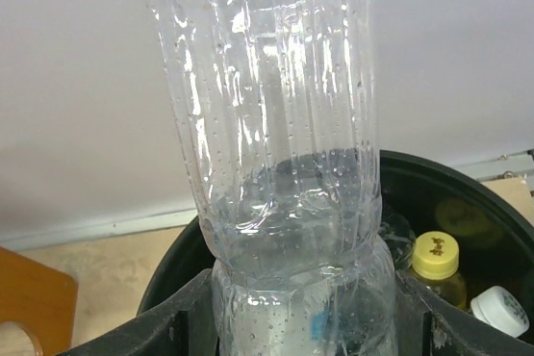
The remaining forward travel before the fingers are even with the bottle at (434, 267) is 0.071 m.
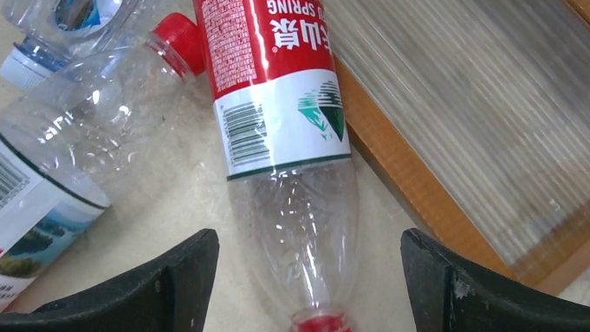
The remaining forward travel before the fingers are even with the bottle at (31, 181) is 0.023 m.
